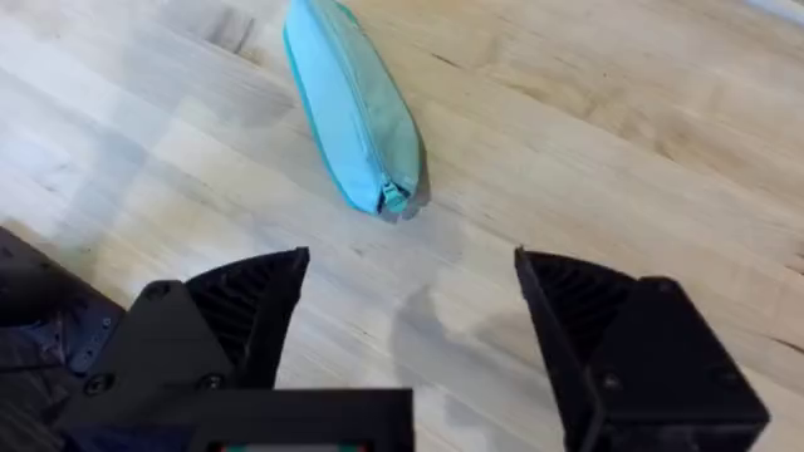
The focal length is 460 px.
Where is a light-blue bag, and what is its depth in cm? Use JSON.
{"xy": [358, 114], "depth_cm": 38.1}
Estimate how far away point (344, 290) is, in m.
0.439
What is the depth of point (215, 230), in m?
0.468
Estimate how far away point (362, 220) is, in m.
0.448
